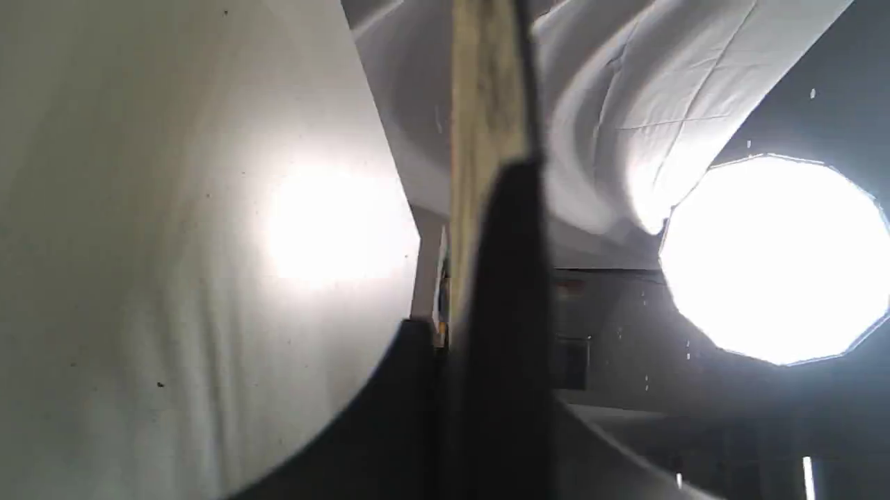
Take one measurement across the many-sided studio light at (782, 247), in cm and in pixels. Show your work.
Actual span ≈ 86.6 cm
Opposite edges: (752, 356), (807, 161)
Span in the image = √((807 - 752)² + (356 - 161)²) = 203 px
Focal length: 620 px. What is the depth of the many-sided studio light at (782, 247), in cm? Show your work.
Depth = focal length × actual span / span in the image = 620 × 86.6 / 203 = 264.5 cm
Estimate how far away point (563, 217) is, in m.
2.736
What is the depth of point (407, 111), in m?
2.020
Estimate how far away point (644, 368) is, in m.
5.899
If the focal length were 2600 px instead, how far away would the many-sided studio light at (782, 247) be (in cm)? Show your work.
Depth = focal length × actual span / span in the image = 2600 × 86.6 / 203 = 1109.2 cm
